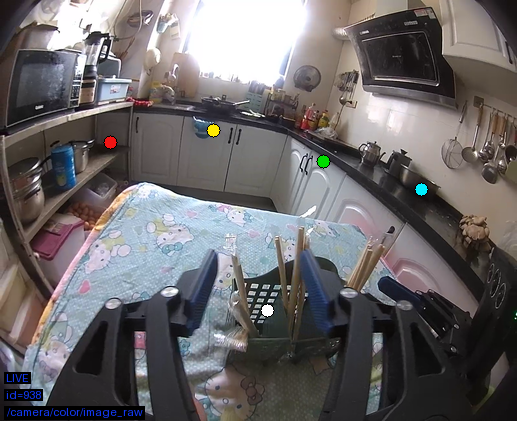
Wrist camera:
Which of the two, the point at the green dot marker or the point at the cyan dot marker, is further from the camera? the point at the green dot marker
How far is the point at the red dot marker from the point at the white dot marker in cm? 169.5cm
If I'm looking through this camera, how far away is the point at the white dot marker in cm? 25.3cm
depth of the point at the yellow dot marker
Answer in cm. 140.2cm
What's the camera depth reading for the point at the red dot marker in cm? 123.9cm
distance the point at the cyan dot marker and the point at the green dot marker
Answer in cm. 55.7cm
